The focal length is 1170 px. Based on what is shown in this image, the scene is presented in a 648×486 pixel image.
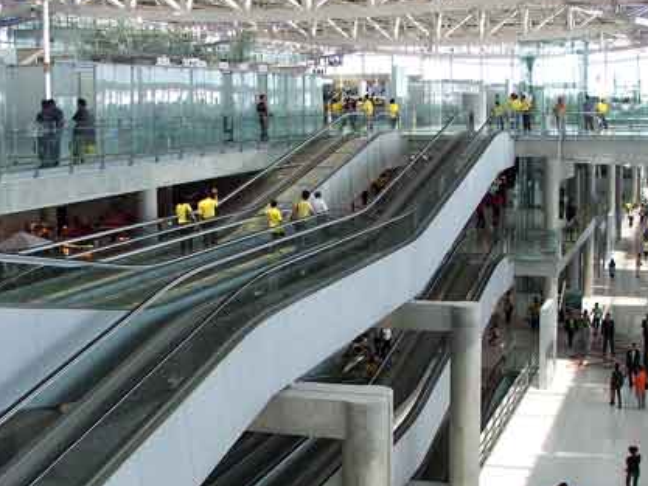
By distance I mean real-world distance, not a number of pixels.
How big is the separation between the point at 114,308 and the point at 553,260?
68.8 ft

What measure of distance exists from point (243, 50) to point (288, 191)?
19.2 meters

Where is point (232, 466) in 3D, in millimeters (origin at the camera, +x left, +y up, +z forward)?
(1344, -3280, 17074)

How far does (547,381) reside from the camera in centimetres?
2788

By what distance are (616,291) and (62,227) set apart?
2290cm

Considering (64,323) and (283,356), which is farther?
(283,356)

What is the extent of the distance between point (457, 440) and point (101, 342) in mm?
9977

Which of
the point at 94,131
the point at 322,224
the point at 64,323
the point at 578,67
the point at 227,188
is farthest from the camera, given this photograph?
the point at 578,67

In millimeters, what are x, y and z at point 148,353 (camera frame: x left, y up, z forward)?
(1553, -976, 10303)

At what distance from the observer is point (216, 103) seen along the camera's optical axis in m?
25.8

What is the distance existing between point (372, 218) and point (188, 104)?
27.3ft

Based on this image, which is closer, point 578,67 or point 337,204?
point 337,204

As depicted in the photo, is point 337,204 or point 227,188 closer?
point 337,204

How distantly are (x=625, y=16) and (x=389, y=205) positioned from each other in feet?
126

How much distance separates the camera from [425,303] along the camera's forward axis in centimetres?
1900

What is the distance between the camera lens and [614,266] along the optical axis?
149 feet

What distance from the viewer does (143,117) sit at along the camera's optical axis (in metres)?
22.1

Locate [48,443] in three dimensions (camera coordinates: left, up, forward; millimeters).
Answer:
(1975, -1440, 8359)

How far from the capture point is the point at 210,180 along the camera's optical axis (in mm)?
30170

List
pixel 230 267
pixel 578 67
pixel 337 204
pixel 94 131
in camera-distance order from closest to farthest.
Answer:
pixel 230 267, pixel 94 131, pixel 337 204, pixel 578 67

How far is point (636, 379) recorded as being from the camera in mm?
25219

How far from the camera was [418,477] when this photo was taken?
2186cm

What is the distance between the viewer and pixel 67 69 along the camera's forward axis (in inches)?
818
